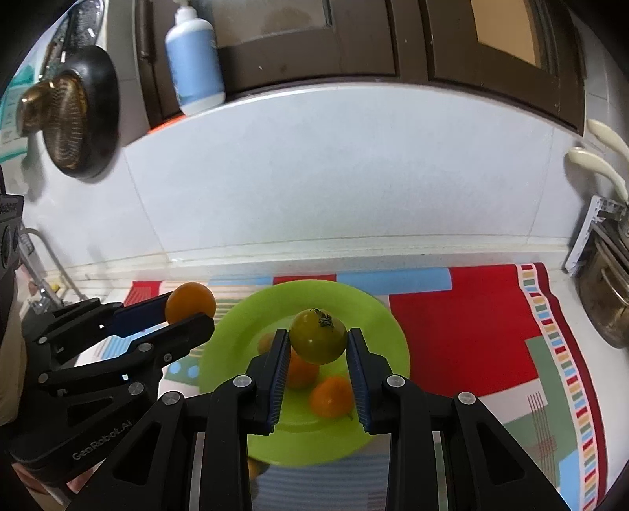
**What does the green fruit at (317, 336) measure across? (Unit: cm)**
2.9

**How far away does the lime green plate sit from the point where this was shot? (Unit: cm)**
17.3

